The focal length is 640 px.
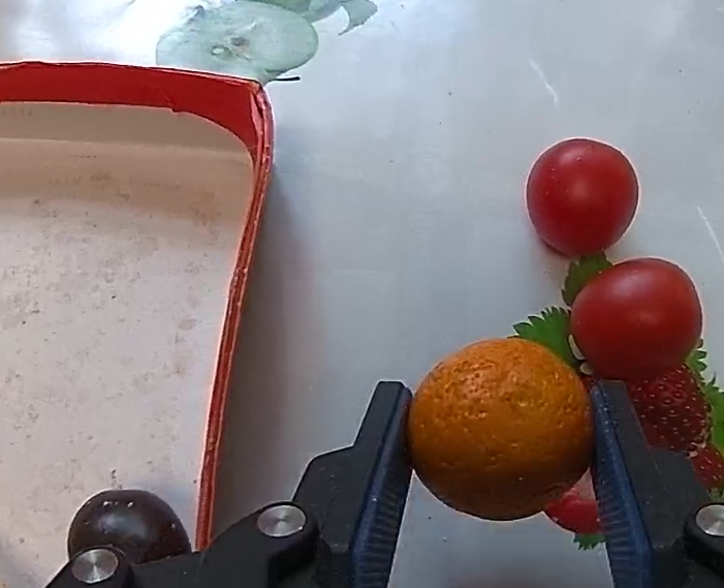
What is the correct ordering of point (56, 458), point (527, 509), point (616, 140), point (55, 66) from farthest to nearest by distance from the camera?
1. point (616, 140)
2. point (55, 66)
3. point (56, 458)
4. point (527, 509)

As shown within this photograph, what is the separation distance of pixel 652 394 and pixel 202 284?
0.125 meters

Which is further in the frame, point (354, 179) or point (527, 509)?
point (354, 179)

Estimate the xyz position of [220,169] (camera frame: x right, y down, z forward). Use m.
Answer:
(-0.043, -0.036, 0.186)

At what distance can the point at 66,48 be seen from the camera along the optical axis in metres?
0.218

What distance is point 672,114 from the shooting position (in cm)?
20.7

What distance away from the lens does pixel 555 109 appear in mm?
206

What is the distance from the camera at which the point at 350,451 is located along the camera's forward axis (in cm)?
10.2

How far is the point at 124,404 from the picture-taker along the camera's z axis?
15.4 cm

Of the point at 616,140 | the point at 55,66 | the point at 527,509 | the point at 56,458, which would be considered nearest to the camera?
the point at 527,509

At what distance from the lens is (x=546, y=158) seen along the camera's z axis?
167mm

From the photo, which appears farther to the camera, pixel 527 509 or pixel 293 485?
pixel 293 485

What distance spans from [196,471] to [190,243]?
6.3 centimetres

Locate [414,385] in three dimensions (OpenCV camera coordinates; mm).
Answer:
(13, 23, 160)

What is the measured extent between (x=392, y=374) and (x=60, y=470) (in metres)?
0.091

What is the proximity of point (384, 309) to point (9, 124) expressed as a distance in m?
0.141

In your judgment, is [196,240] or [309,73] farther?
[309,73]

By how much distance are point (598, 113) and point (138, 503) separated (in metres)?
0.188

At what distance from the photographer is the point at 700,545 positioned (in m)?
0.069

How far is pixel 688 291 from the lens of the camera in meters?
0.145

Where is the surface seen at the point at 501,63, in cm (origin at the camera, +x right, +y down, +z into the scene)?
(4.9, -8.3, 21.5)

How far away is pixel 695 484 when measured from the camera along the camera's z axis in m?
0.081

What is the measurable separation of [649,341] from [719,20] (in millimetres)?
191
